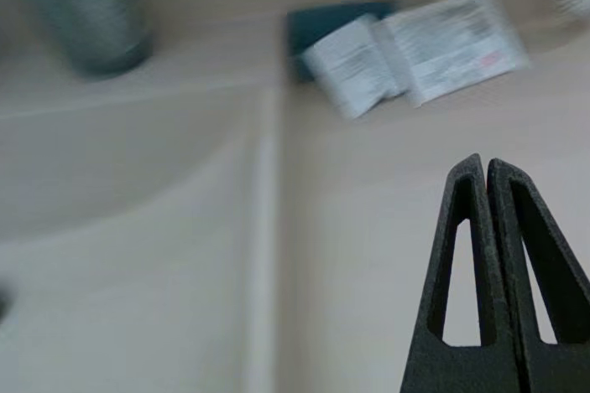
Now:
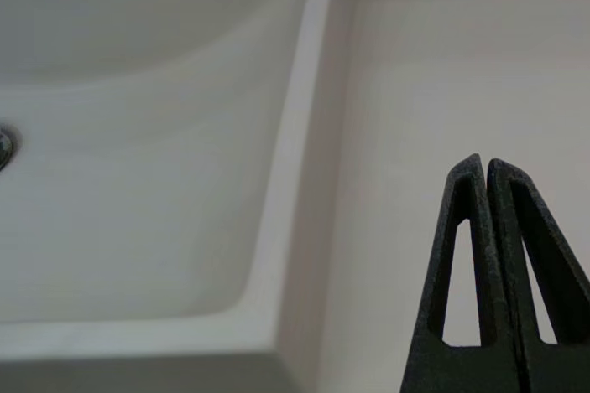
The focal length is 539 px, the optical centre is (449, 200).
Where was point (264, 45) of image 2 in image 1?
[224, 183]
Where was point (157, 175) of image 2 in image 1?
[144, 310]
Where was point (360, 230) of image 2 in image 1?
[324, 338]
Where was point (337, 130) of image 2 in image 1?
[296, 256]
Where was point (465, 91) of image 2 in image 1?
[397, 205]
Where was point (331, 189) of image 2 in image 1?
[296, 308]
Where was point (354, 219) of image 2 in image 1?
[318, 331]
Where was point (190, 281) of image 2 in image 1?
out of view
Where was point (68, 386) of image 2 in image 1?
out of view
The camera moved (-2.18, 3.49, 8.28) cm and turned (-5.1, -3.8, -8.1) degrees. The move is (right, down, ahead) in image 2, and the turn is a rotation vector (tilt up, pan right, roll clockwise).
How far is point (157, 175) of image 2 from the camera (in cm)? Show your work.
Match in image 1: (144, 310)
Lens distortion: small
Corrected for the turn = (144, 310) rotated by (5.1, 3.8, 8.1) degrees = (184, 219)
Disparity in y = 219 - 175 = 44 px
Pixels from centre = 219 - 200 = 19 px
Depth = (focal length · move down - pixels from centre · move ahead) / disparity = (539 · 3.49 - 19 · 8.28) / 44 = (1881.11 - 157.32) / 44 = 1723.79 / 44 = 39.2 cm
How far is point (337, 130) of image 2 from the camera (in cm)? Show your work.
Match in image 1: (296, 256)
Lens distortion: small
Corrected for the turn = (296, 256) rotated by (5.1, 3.8, 8.1) degrees = (331, 188)
Disparity in y = 188 - 130 = 58 px
Pixels from centre = 188 - 200 = -12 px
Depth = (focal length · move down - pixels from centre · move ahead) / disparity = (539 · 3.49 - (-12) · 8.28) / 58 = (1881.11 - (-99.36)) / 58 = 1980.47 / 58 = 34.1 cm
